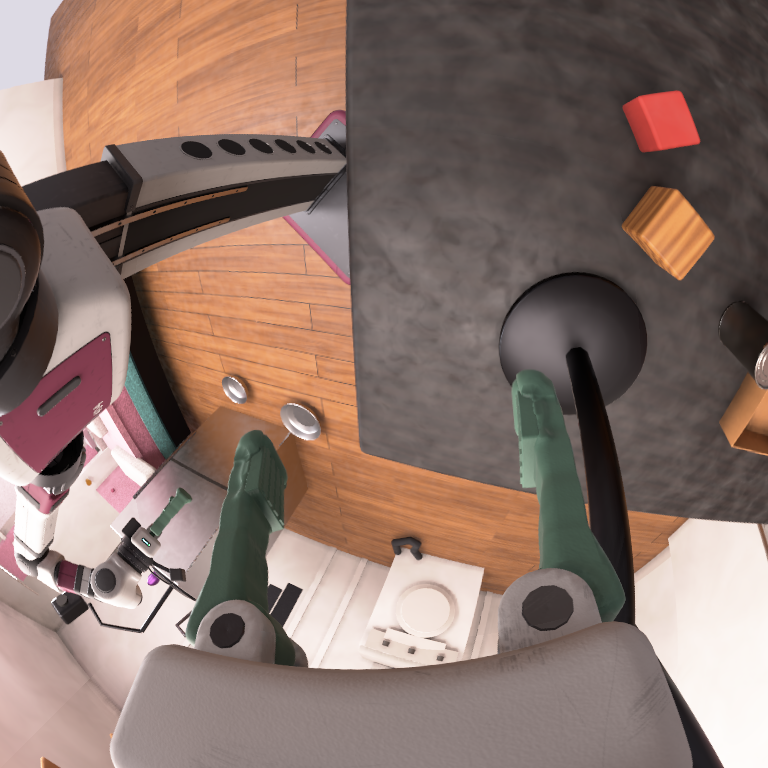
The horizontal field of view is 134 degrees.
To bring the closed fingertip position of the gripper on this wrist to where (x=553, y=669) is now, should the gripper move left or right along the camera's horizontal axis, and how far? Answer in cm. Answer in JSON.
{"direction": "right", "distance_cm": 1.8}

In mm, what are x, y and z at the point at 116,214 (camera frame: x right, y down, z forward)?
(-341, -216, 280)

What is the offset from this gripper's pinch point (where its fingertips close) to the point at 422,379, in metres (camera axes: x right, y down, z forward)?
(0.048, -0.025, 0.296)

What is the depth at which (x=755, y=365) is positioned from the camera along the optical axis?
167 millimetres

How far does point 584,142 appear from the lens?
0.206m

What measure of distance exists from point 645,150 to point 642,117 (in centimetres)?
3.8

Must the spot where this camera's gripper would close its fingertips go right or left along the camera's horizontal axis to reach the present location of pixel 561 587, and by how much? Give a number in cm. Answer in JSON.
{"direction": "right", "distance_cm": 2.9}

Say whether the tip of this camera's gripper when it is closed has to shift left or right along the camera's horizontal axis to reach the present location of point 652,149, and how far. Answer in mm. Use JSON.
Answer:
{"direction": "right", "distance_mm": 227}

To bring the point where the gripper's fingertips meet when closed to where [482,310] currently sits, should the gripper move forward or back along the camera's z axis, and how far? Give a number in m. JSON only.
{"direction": "forward", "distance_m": 0.213}

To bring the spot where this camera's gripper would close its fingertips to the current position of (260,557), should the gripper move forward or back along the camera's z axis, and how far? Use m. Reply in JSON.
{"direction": "back", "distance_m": 0.048}

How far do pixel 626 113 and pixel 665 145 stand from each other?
57mm

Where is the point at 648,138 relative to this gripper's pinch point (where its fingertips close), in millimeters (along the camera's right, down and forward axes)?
(221, -228, 21)

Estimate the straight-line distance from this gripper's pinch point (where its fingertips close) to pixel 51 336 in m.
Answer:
0.234

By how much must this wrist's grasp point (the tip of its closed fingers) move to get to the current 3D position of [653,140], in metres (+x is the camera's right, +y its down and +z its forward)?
(0.220, -0.221, 0.016)

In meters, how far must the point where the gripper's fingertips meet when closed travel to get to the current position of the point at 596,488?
0.149

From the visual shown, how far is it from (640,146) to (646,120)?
0.140 feet

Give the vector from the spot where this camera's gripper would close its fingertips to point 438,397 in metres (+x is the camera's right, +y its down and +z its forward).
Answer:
(0.071, -0.001, 0.304)

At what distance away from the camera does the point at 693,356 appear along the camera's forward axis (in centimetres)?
26.8

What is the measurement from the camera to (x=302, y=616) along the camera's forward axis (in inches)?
89.64

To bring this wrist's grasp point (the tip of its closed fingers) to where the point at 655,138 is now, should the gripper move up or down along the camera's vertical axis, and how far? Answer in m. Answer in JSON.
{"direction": "up", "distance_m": 0.219}
